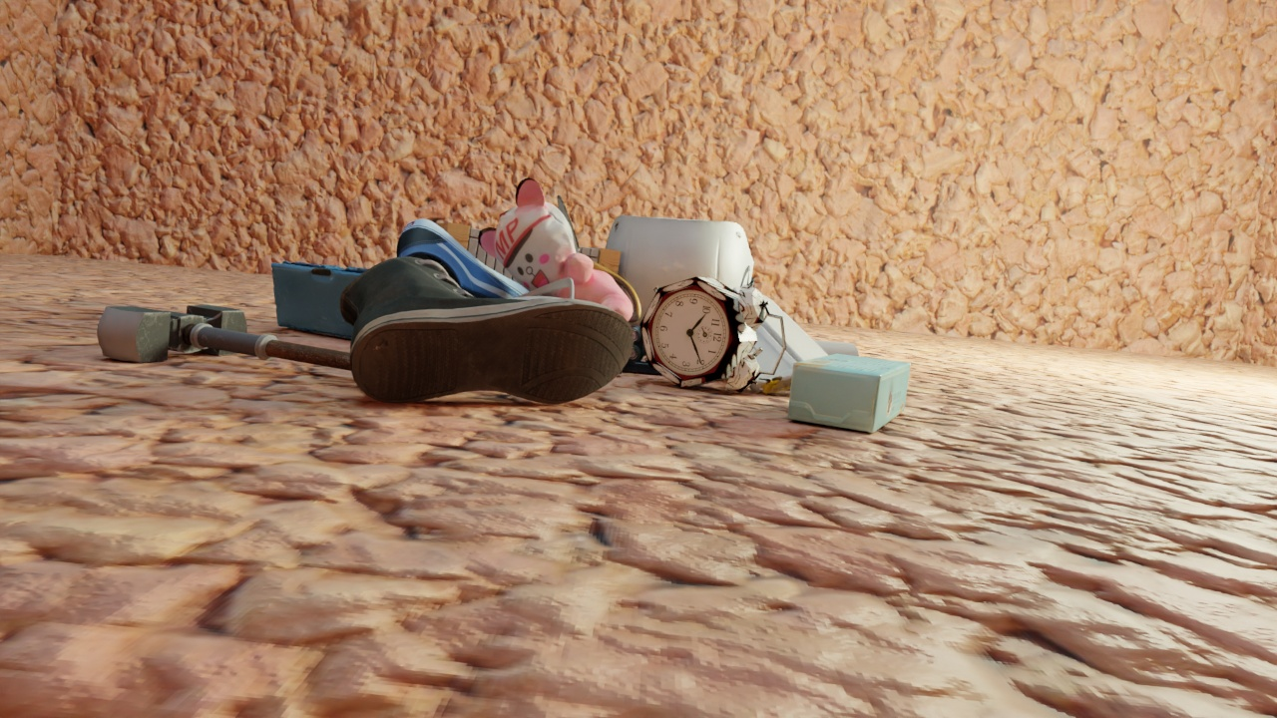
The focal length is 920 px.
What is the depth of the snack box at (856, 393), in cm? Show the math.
Edge pixels: (790, 385), (905, 401)
Physical size ≈ 10.6 cm
Apparent size = √((905 - 790)² + (401 - 385)²) = 116 px
Depth = focal length × physical size / apparent size = 920 × 10.6 / 116 = 84.1 cm
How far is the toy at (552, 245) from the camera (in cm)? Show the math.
Edge pixels: (515, 194), (635, 315)
Physical size ≈ 21.2 cm
Apparent size = √((635 - 515)² + (315 - 194)²) = 170 px
Depth = focal length × physical size / apparent size = 920 × 21.2 / 170 = 114.7 cm
